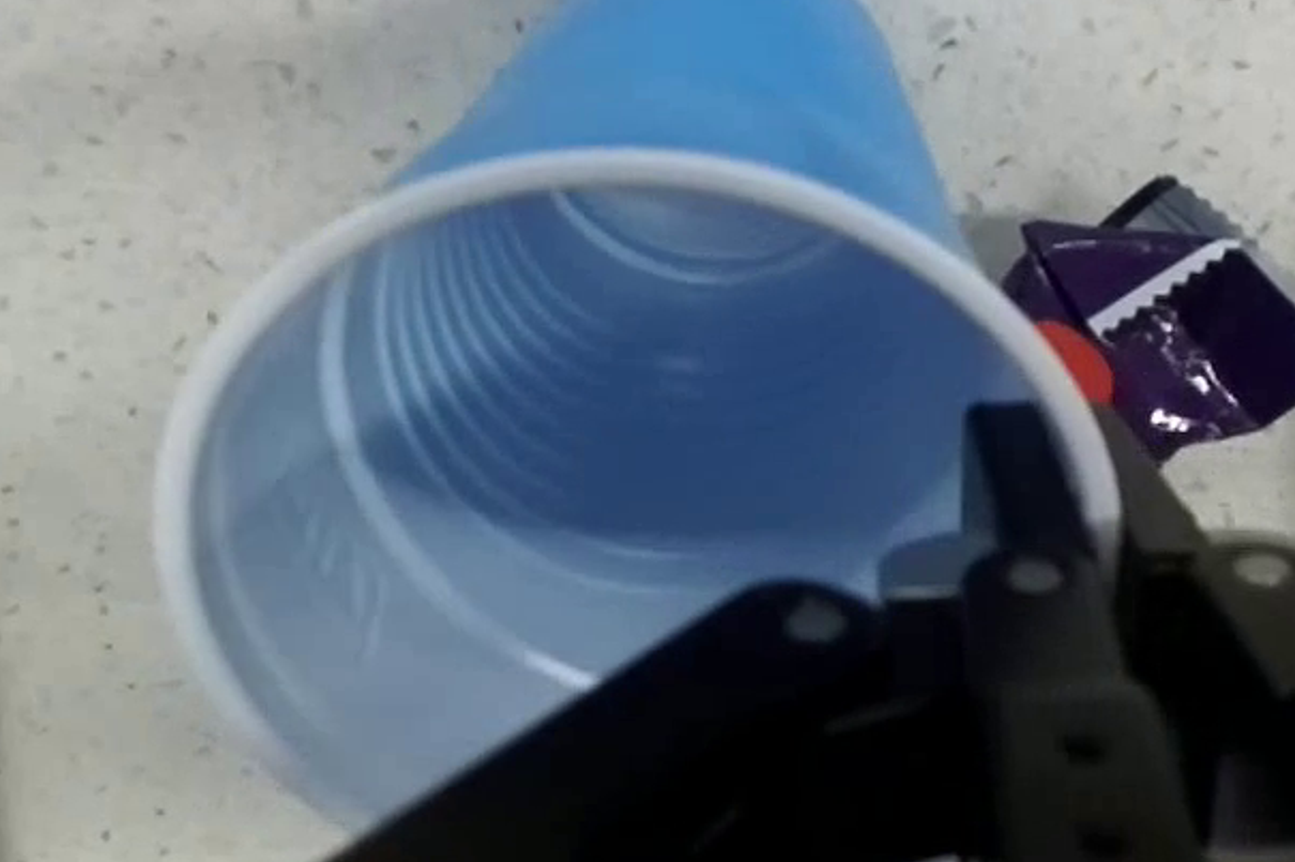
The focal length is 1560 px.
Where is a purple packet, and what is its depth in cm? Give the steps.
Position in the image: (1189, 334)
Opposite edges: (1075, 225), (1276, 419)
Size in pixels = √((1276 - 1075)² + (419 - 225)²) = 279 px
Physical size ≈ 4.3 cm
Distance from the camera = focal length × physical size / size in pixels = 1560 × 4.3 / 279 = 24.0 cm
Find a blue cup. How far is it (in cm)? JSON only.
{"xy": [589, 388], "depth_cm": 21.8}
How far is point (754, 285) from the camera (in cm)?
24.1
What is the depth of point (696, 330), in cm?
23.4
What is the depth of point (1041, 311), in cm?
23.7
